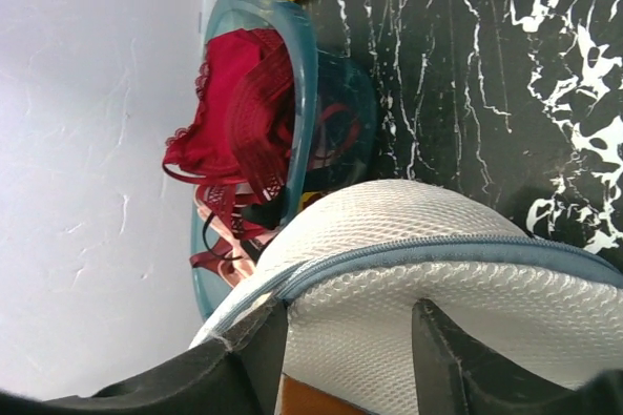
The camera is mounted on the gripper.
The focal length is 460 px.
1. Quick one: fingertip distance to the bag at (396, 243), in cm? Tell me briefly.
Something like 2.8 centimeters.
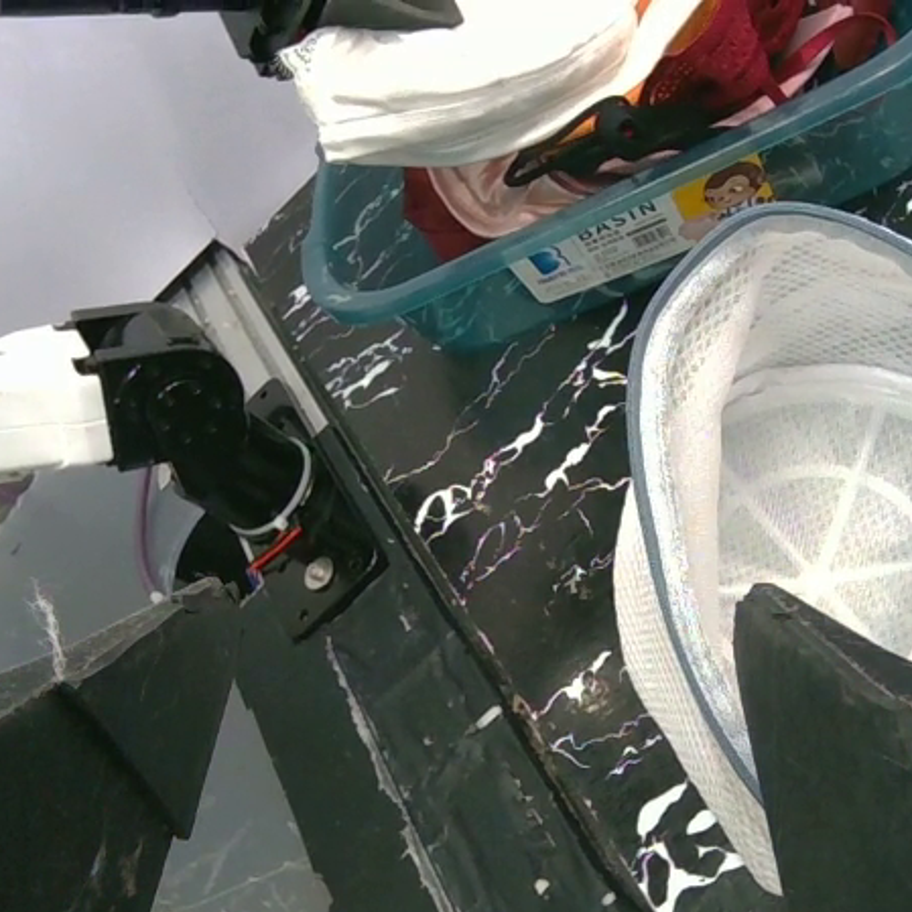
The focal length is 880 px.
2. Quick one: fingertip distance to the teal basket at (833, 143), in cm? Tell me briefly.
Something like 31.7 centimeters.
